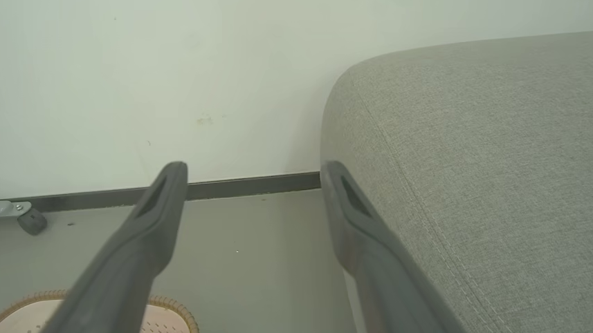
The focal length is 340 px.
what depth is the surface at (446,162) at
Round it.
It's about 30 cm away.

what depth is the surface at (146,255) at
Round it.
It's about 7 cm away.

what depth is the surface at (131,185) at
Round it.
It's about 72 cm away.

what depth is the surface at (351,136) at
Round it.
It's about 42 cm away.

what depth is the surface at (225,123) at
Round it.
It's about 65 cm away.

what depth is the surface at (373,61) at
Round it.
It's about 51 cm away.

